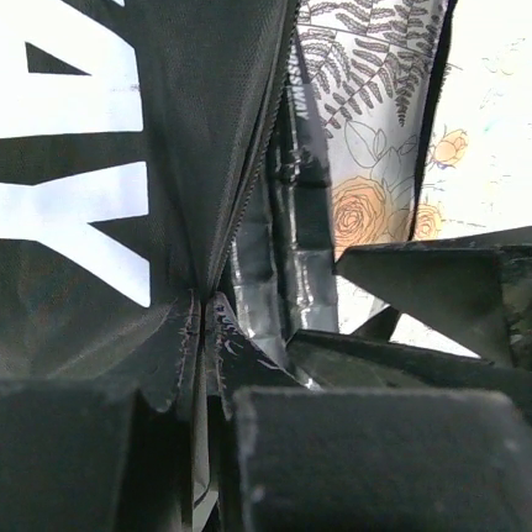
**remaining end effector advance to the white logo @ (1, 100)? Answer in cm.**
3 centimetres

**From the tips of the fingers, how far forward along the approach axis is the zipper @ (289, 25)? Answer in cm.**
3 centimetres

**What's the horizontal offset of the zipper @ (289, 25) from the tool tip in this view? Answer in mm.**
right by 21 millimetres

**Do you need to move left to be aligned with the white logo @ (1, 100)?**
yep

